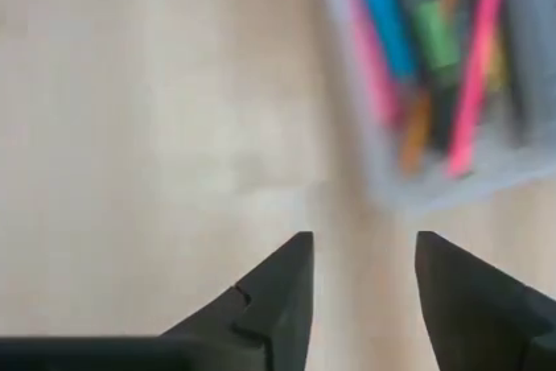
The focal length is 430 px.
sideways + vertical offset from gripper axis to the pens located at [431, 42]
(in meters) right by 0.044 m and up by 0.043 m
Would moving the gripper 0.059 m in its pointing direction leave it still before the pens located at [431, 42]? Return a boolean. true
